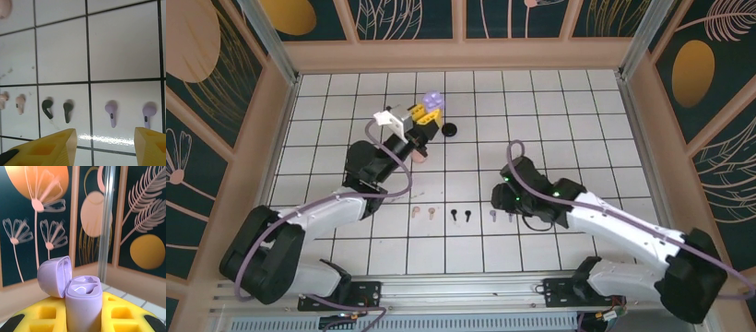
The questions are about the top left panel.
Question: Please state the horizontal and vertical adjustment that aligns the gripper's axis with the pink case at (x=0, y=8). Use cm. Just the number. Count right and down as positive.
Answer: (-18.6, -8.5)

Question: How far does the hand have to reach forward to get level with the pink case at (x=0, y=8) (cm)? Just the number.
Answer: 21.0

